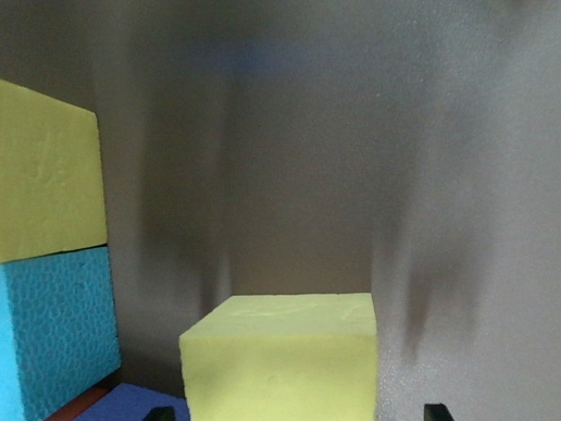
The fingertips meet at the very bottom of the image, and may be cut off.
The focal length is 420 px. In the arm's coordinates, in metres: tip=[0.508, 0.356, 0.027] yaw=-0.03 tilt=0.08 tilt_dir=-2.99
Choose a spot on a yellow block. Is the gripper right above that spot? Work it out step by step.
Yellow block: pixel (39, 163)
Going straight down, the gripper lands at: (300, 411)
Error right in the image ≈ -0.092 m
Error up in the image ≈ 0.096 m
Image right, in the arm's axes = (cos(yaw), sin(yaw)) = (cos(-0.03), sin(-0.03)) = (1.000, -0.030)
Image up, in the arm's axes = (-sin(yaw), cos(yaw)) = (0.030, 1.000)
Move = error right × image right + error up × image up = -0.092 × (1.000, -0.030) + 0.096 × (0.030, 1.000) = (-0.089, 0.099) m
Goal = tip + move = (0.508, 0.356) + (-0.089, 0.099) = (0.419, 0.455) m
Length of the move = √((-0.089)² + 0.099²) = 0.133 m
Lined up (within 0.02 m)? 0.133 ≥ 0.02, so no
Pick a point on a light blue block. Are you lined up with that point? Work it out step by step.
Light blue block: pixel (47, 317)
Going straight down, the gripper lands at: (300, 411)
Error right in the image ≈ -0.091 m
Error up in the image ≈ 0.040 m
Image right, in the arm's axes = (cos(yaw), sin(yaw)) = (cos(-0.03), sin(-0.03)) = (1.000, -0.030)
Image up, in the arm's axes = (-sin(yaw), cos(yaw)) = (0.030, 1.000)
Move = error right × image right + error up × image up = -0.091 × (1.000, -0.030) + 0.040 × (0.030, 1.000) = (-0.090, 0.043) m
Goal = tip + move = (0.508, 0.356) + (-0.090, 0.043) = (0.418, 0.399) m
Length of the move = √((-0.090)² + 0.043²) = 0.100 m
Lined up (within 0.02 m)? 0.100 ≥ 0.02, so no
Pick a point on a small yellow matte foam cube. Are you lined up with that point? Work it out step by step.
Small yellow matte foam cube: pixel (281, 368)
Going straight down, the gripper lands at: (300, 411)
Error right in the image ≈ -0.002 m
Error up in the image ≈ 0.030 m
Image right, in the arm's axes = (cos(yaw), sin(yaw)) = (cos(-0.03), sin(-0.03)) = (1.000, -0.030)
Image up, in the arm's axes = (-sin(yaw), cos(yaw)) = (0.030, 1.000)
Move = error right × image right + error up × image up = -0.002 × (1.000, -0.030) + 0.030 × (0.030, 1.000) = (-0.001, 0.030) m
Goal = tip + move = (0.508, 0.356) + (-0.001, 0.030) = (0.507, 0.386) m
Length of the move = √((-0.001)² + 0.030²) = 0.030 m
Lined up (within 0.02 m)? 0.030 ≥ 0.02, so no
